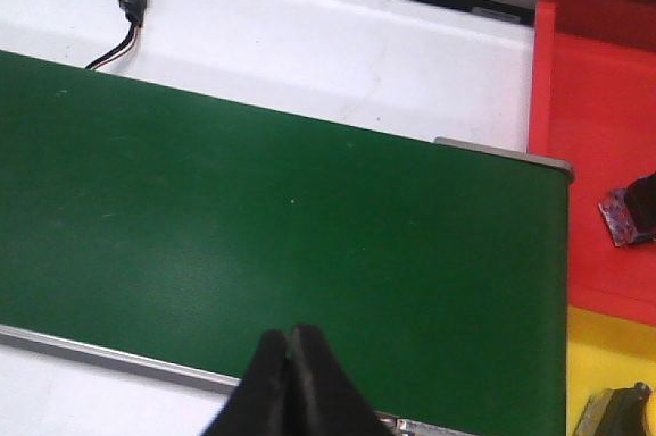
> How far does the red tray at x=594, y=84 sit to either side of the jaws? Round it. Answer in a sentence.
The sideways correction needed to align the end effector with the red tray at x=594, y=84 is 9 in right.
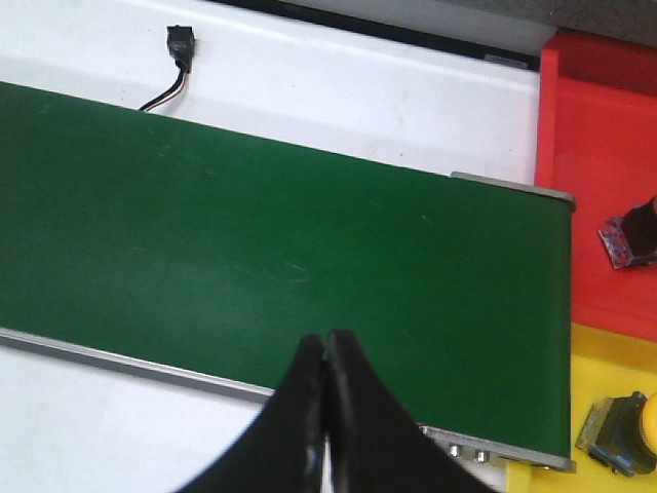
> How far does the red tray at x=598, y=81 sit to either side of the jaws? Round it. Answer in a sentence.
The sideways correction needed to align the end effector with the red tray at x=598, y=81 is 9 in right.
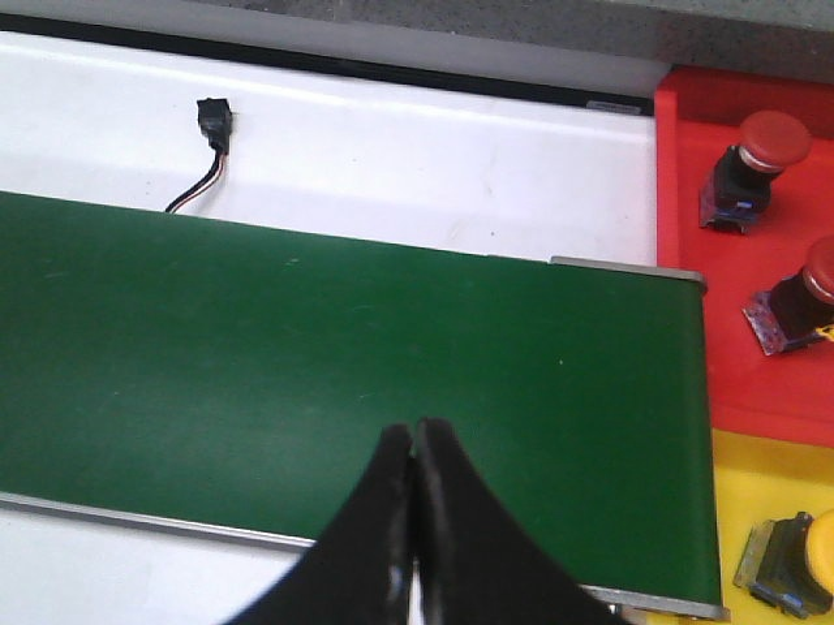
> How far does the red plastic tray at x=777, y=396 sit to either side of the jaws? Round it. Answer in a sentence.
The sideways correction needed to align the end effector with the red plastic tray at x=777, y=396 is 8 in right.
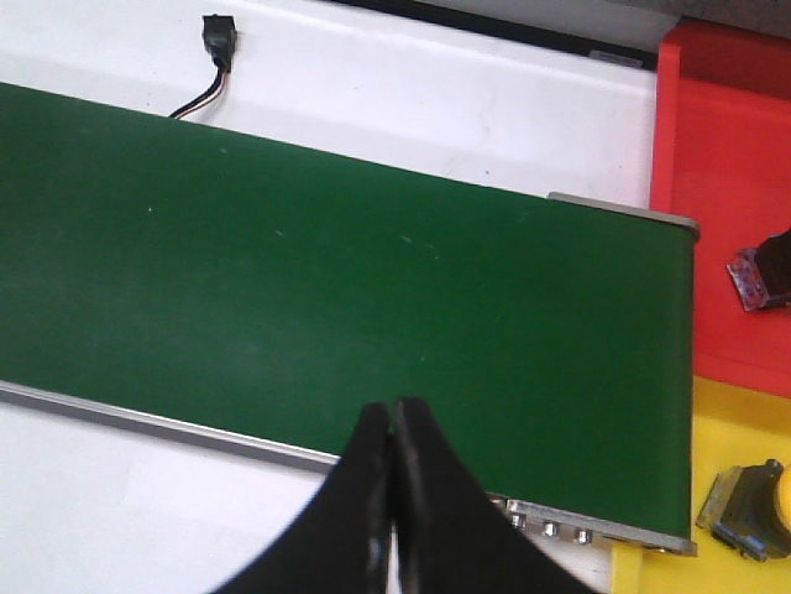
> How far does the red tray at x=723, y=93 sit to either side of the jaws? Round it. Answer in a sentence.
The sideways correction needed to align the end effector with the red tray at x=723, y=93 is 9 in right.
